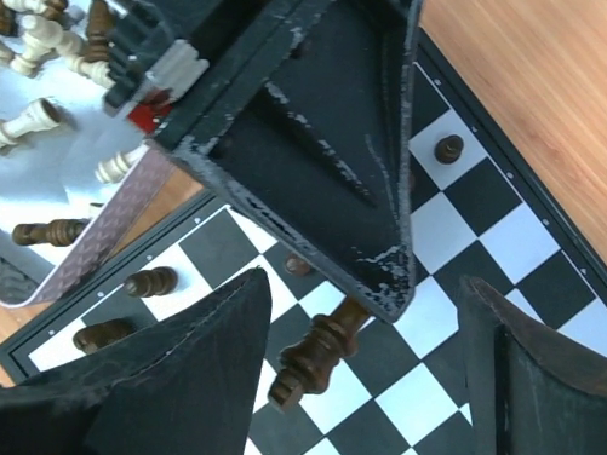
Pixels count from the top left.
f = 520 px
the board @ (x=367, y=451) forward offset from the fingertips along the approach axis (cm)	0.8
